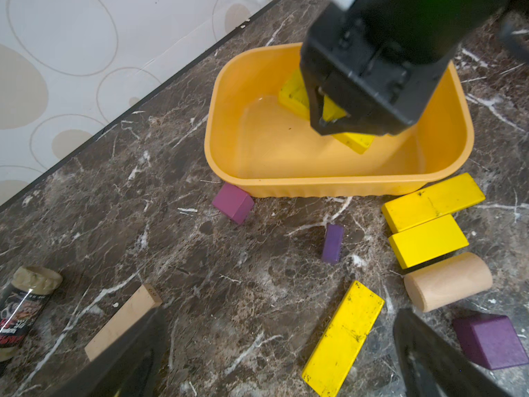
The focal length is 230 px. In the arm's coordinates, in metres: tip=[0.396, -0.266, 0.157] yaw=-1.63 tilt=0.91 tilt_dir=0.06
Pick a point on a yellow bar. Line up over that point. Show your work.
Yellow bar: at (327, 367)
Going straight down, the gripper lands at: (303, 309)
Gap right in the picture ≈ 0.020 m
Gap up in the picture ≈ -0.040 m
Picture right, in the arm's axes = (cos(yaw), sin(yaw)) = (cos(-1.63), sin(-1.63)) = (-0.059, -0.998)
Picture up, in the arm's axes = (-sin(yaw), cos(yaw)) = (0.998, -0.059)
Move = gap right × picture right + gap up × picture up = 0.020 × (-0.059, -0.998) + (-0.040) × (0.998, -0.059) = (-0.041, -0.018) m
Target = tip + move = (0.396, -0.266) + (-0.041, -0.018) = (0.355, -0.284) m
Distance to move = √((-0.041)² + (-0.018)²) = 0.045 m
Lined up before moving (within 0.02 m)? 0.045 ≥ 0.02, so no
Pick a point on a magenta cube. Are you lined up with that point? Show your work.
Magenta cube: at (489, 341)
Going straight down, the gripper lands at: (303, 309)
Gap right in the picture ≈ 0.140 m
Gap up in the picture ≈ -0.019 m
Picture right, in the arm's axes = (cos(yaw), sin(yaw)) = (cos(-1.63), sin(-1.63)) = (-0.059, -0.998)
Picture up, in the arm's axes = (-sin(yaw), cos(yaw)) = (0.998, -0.059)
Move = gap right × picture right + gap up × picture up = 0.140 × (-0.059, -0.998) + (-0.019) × (0.998, -0.059) = (-0.027, -0.139) m
Target = tip + move = (0.396, -0.266) + (-0.027, -0.139) = (0.369, -0.405) m
Distance to move = √((-0.027)² + (-0.139)²) = 0.142 m
Lined up (within 0.02 m)? 0.142 ≥ 0.02, so no
